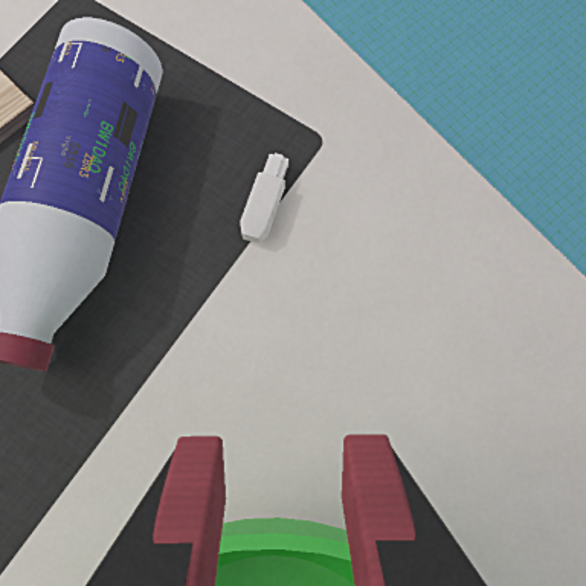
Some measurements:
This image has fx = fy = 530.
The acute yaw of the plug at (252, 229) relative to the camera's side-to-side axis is 73 degrees.
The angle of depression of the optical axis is 74 degrees.
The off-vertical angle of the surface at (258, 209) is 90 degrees.
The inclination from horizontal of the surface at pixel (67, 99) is 1 degree.
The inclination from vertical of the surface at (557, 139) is 90 degrees.
